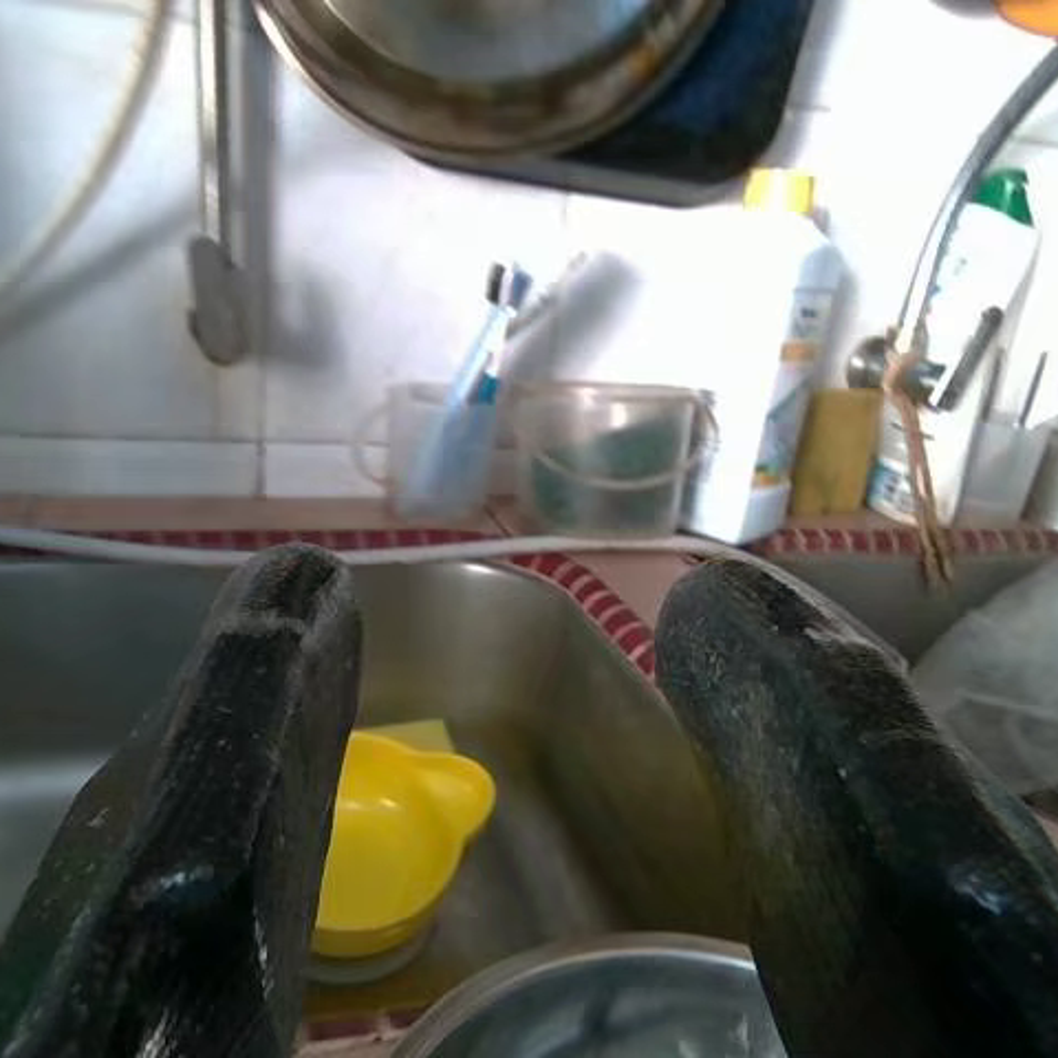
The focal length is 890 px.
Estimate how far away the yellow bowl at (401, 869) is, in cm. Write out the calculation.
Physical size ≈ 10.0 cm
Opposite edges: (386, 950), (424, 751)
Size in the image = √((424 - 386)² + (950 - 751)²) = 203 px
Distance from the camera = focal length × physical size / size in the image = 890 × 10.0 / 203 = 43.8 cm
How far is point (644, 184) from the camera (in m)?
0.56
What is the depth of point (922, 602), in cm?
64.5
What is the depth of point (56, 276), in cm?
51.2
